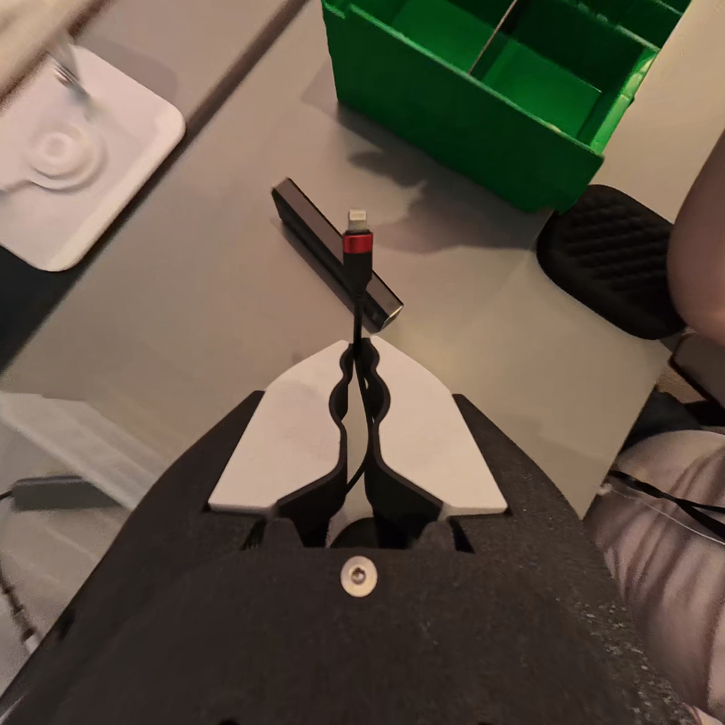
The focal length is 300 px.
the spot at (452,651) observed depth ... 4 cm.
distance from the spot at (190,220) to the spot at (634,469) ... 63 cm.
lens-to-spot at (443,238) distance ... 34 cm.
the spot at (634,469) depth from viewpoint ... 40 cm.
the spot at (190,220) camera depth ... 33 cm.
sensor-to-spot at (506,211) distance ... 35 cm.
